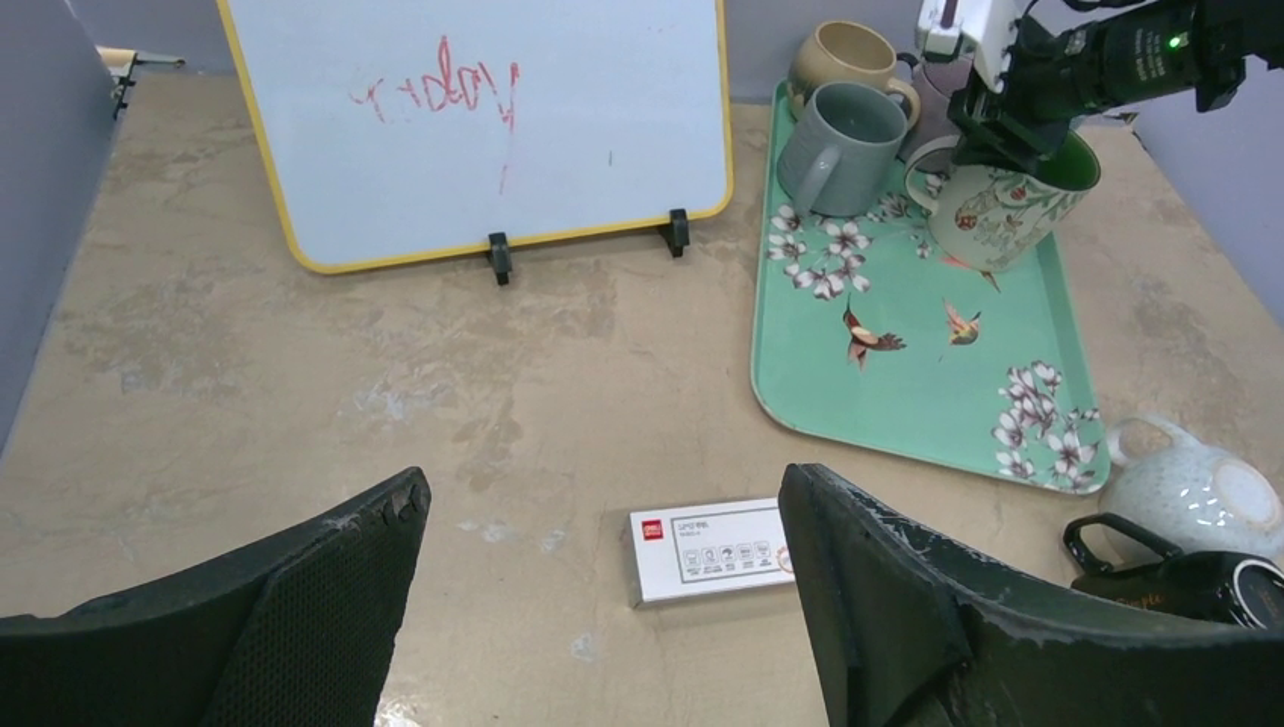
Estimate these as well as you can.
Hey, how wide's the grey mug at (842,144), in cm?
9.2 centimetres
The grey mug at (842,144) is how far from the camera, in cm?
55.8 centimetres
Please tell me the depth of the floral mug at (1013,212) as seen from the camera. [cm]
57.6 centimetres
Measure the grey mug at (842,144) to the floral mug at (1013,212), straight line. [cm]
16.8 centimetres
